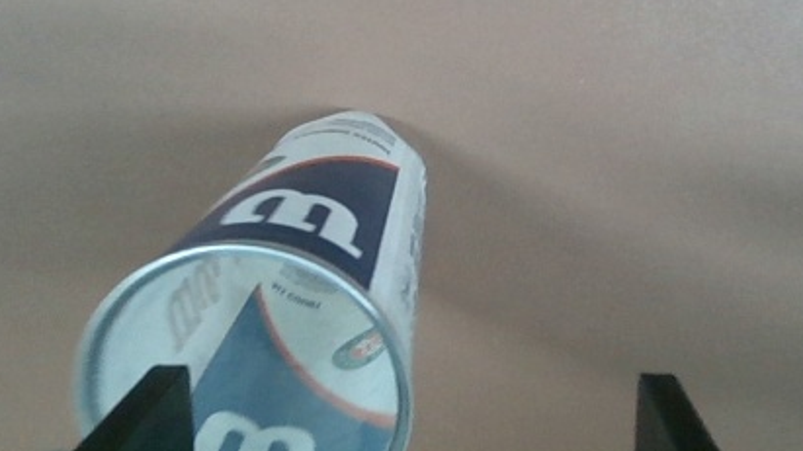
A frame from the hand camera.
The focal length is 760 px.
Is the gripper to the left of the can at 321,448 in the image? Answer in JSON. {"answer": false}
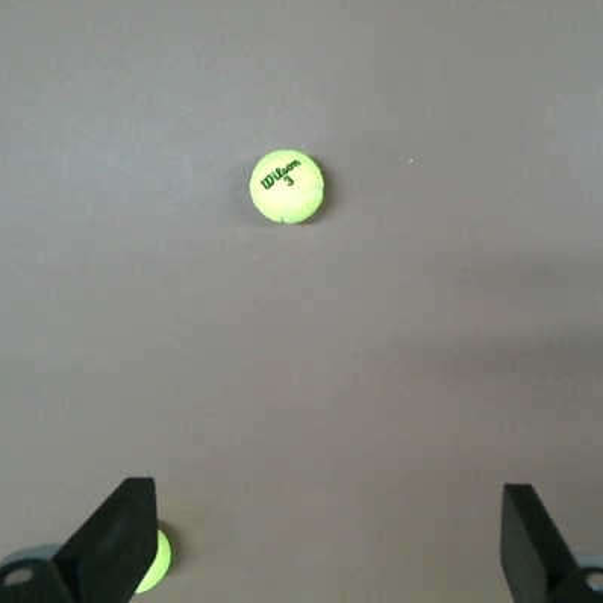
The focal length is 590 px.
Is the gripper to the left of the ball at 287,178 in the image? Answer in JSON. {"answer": false}
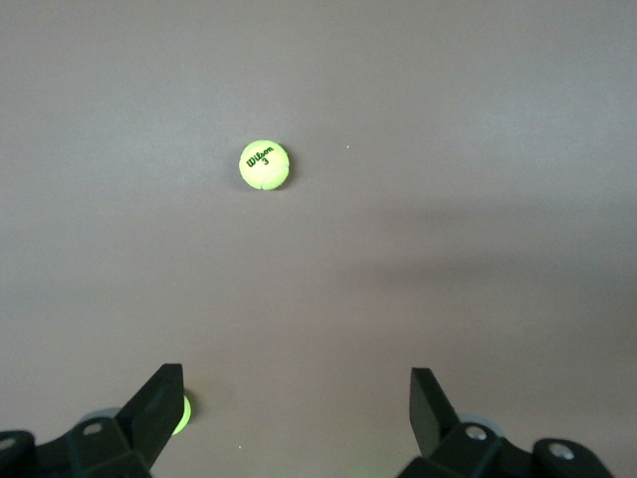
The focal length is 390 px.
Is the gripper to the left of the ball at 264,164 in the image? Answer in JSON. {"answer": false}
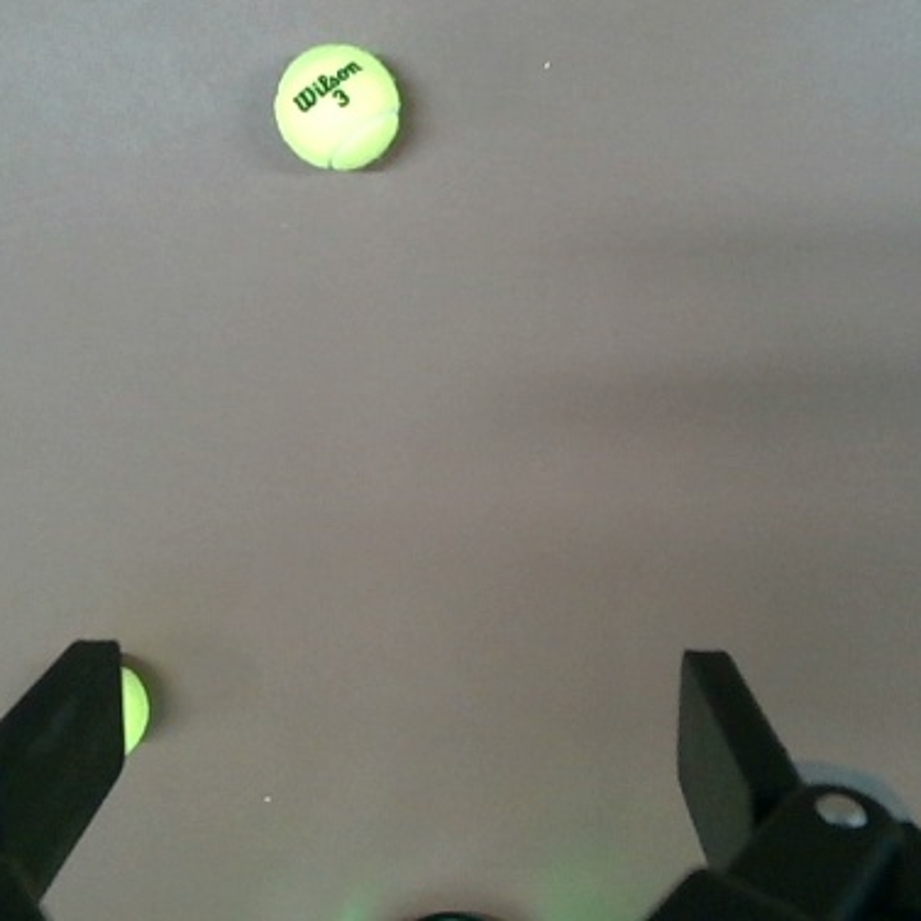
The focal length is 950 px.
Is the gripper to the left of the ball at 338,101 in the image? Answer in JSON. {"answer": false}
